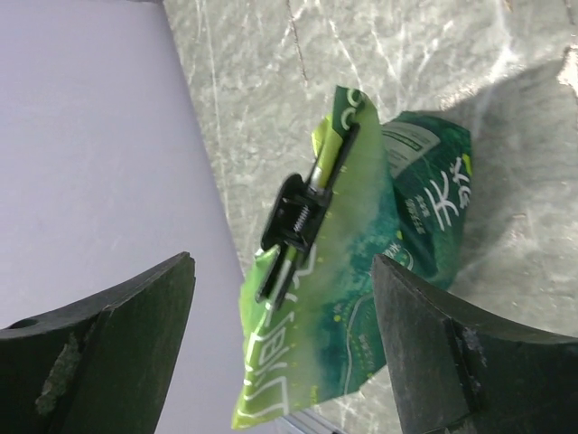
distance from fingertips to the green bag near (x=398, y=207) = 94 millimeters
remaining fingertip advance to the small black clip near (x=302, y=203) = 23 millimeters
